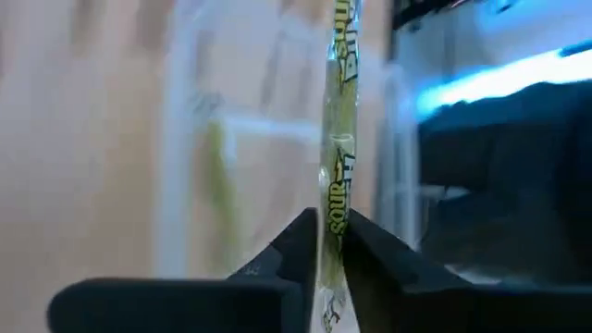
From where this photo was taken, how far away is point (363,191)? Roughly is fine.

31 centimeters

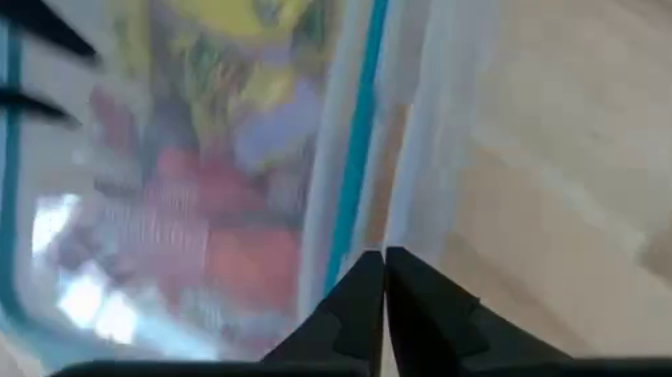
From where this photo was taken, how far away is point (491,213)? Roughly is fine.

18 centimeters

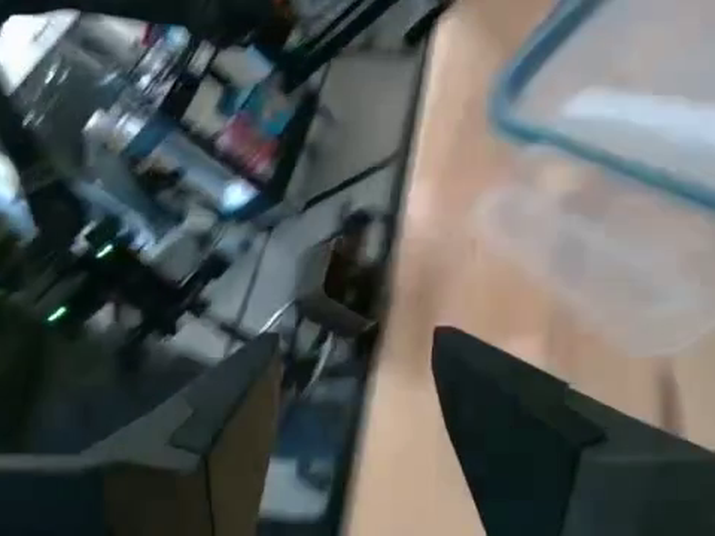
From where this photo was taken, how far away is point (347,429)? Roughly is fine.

26 centimeters

